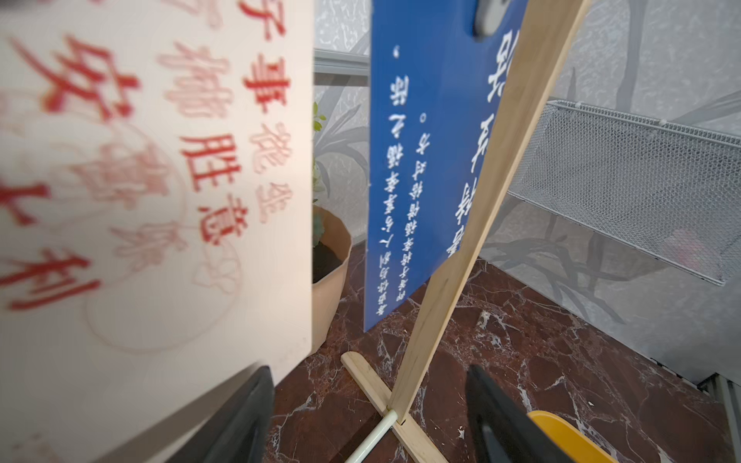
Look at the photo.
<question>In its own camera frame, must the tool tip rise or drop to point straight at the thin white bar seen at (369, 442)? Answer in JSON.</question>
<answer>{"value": "down"}</answer>
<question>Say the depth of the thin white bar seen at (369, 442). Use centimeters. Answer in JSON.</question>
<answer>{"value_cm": 33.0}</answer>
